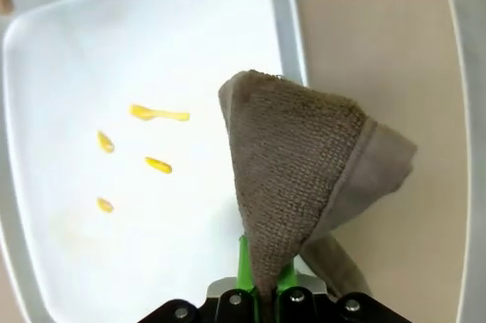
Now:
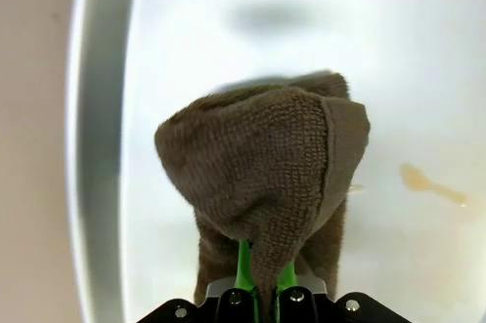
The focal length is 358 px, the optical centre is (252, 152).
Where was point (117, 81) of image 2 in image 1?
[2, 109]
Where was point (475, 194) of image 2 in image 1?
[193, 112]
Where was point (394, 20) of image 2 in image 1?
[104, 36]
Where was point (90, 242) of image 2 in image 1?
out of view
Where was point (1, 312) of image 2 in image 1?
out of view
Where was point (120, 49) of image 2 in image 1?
[1, 94]
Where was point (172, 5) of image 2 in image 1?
[18, 69]
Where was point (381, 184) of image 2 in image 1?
[123, 123]
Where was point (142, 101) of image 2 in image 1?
[14, 116]
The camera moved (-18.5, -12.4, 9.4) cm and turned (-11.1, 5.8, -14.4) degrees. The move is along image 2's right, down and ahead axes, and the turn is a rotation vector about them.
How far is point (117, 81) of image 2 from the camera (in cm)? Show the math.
In image 1: (2, 109)
Lens distortion: too large to triangulate
Depth: about 14.7 cm
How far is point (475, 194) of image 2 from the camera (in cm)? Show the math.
In image 1: (193, 112)
Lens distortion: too large to triangulate
Depth: about 17.3 cm
